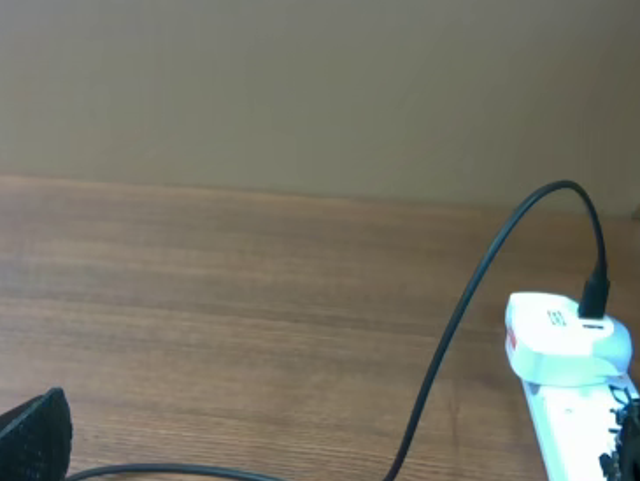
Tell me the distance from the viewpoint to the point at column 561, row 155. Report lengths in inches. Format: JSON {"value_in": 23.0}
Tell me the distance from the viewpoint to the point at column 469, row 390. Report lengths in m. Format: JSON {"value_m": 0.363}
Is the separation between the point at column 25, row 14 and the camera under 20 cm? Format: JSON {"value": false}
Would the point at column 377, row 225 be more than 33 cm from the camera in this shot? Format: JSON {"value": true}
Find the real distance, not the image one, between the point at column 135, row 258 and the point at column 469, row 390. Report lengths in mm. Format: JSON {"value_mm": 296}
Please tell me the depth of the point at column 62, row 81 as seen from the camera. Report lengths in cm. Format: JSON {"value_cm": 59.6}
